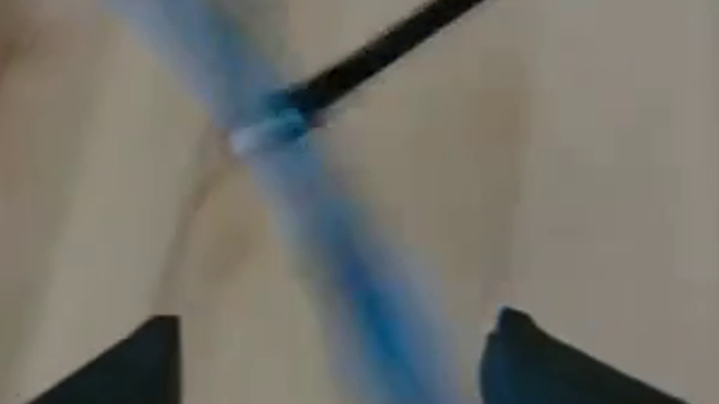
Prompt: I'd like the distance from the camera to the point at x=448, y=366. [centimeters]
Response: 19.1

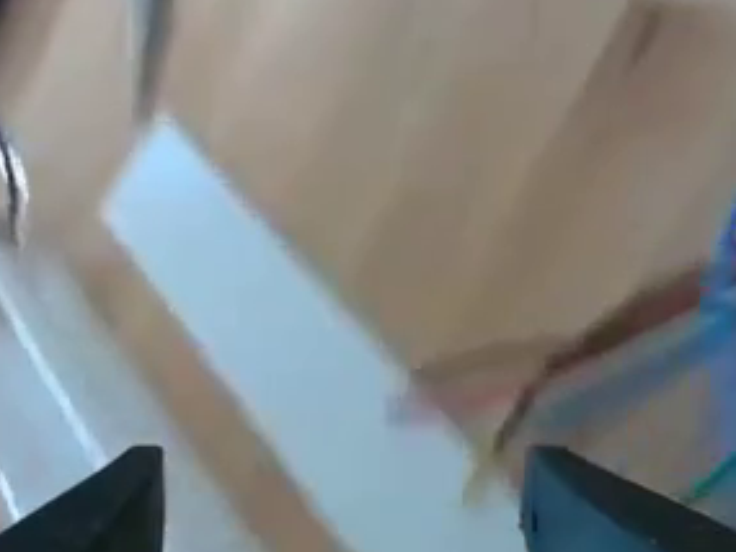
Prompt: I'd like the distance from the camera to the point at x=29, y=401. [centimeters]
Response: 33.6

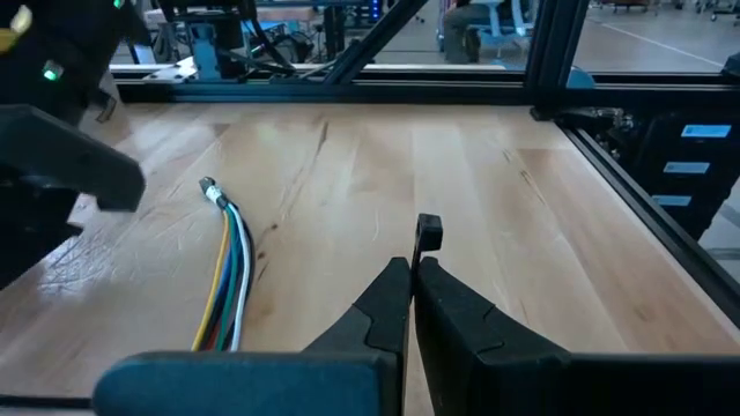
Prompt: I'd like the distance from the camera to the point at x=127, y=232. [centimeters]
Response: 22.8

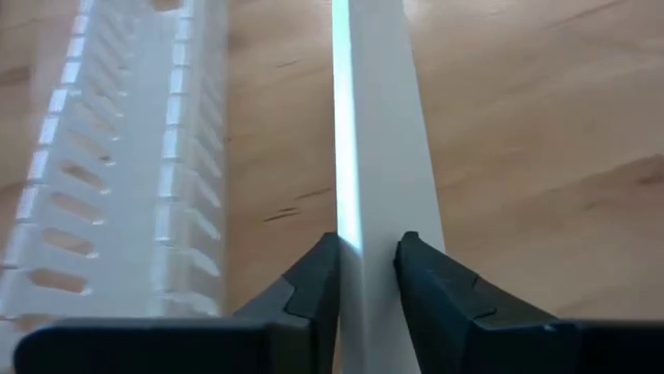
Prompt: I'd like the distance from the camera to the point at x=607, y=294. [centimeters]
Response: 12.9

